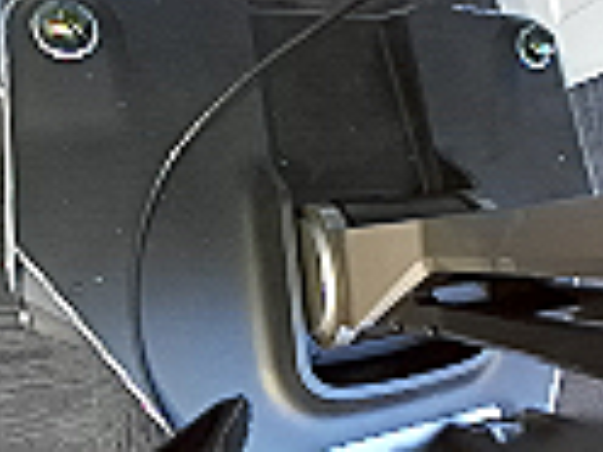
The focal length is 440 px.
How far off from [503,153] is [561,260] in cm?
39.3

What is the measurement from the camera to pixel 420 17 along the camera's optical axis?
539mm

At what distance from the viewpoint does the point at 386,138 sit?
520 mm

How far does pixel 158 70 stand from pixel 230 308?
239 mm

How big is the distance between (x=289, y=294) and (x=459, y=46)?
1.260 feet

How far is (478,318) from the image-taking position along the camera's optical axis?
26.0cm

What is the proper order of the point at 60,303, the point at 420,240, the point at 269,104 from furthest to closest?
the point at 269,104
the point at 60,303
the point at 420,240

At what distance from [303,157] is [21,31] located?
0.284m

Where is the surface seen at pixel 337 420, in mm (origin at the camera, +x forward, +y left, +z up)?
(407, -34, -183)

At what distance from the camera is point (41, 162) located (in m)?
0.376

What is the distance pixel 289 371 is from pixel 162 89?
0.955 feet

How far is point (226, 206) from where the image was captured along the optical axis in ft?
1.365

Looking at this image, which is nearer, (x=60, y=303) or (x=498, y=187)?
(x=60, y=303)

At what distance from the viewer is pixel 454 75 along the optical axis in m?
0.536

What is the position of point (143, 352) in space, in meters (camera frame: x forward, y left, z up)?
(0.370, 0.135, -0.108)

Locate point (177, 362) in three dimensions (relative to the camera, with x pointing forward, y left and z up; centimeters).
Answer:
(37.8, 10.8, -11.9)

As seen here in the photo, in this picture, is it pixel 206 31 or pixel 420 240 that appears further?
pixel 206 31

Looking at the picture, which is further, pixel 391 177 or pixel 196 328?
pixel 391 177

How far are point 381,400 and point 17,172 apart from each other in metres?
0.389

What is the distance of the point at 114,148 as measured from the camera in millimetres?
396

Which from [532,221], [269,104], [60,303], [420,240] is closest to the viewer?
[532,221]

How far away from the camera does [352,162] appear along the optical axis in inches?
19.57

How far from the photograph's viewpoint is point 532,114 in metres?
0.562
